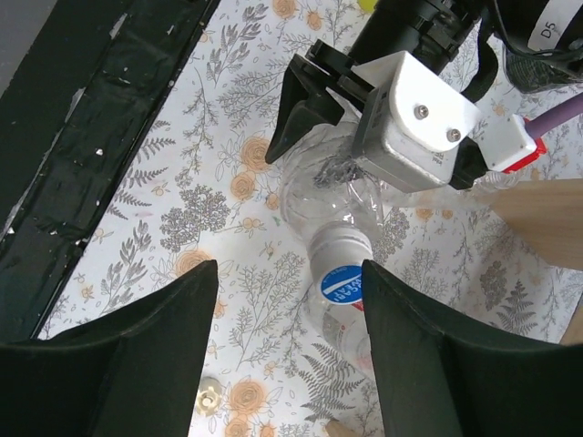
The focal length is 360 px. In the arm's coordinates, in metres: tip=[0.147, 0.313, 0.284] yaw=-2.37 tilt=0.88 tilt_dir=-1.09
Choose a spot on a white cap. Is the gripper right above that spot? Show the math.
White cap: at (342, 273)
Where the gripper would land: (214, 231)
Error right in the image ≈ 0.026 m
Error up in the image ≈ -0.004 m
Image right, in the arm's axes = (cos(yaw), sin(yaw)) = (cos(-2.37), sin(-2.37)) = (-0.717, -0.697)
Image up, in the arm's axes = (-sin(yaw), cos(yaw)) = (0.697, -0.717)
Move = error right × image right + error up × image up = 0.026 × (-0.717, -0.697) + (-0.004) × (0.697, -0.717) = (-0.021, -0.015) m
Target = tip + move = (0.147, 0.313) + (-0.021, -0.015) = (0.126, 0.298) m
Distance to move = √((-0.021)² + (-0.015)²) = 0.026 m
Lined up (within 0.02 m)? 0.026 ≥ 0.02, so no
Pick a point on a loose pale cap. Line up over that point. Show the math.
Loose pale cap: at (211, 396)
Where the gripper would land: (214, 231)
Error right in the image ≈ -0.007 m
Error up in the image ≈ -0.186 m
Image right, in the arm's axes = (cos(yaw), sin(yaw)) = (cos(-2.37), sin(-2.37)) = (-0.717, -0.697)
Image up, in the arm's axes = (-sin(yaw), cos(yaw)) = (0.697, -0.717)
Move = error right × image right + error up × image up = -0.007 × (-0.717, -0.697) + (-0.186) × (0.697, -0.717) = (-0.125, 0.138) m
Target = tip + move = (0.147, 0.313) + (-0.125, 0.138) = (0.022, 0.451) m
Distance to move = √((-0.125)² + 0.138²) = 0.186 m
Lined up to begin with (within 0.02 m)? 0.186 ≥ 0.02, so no
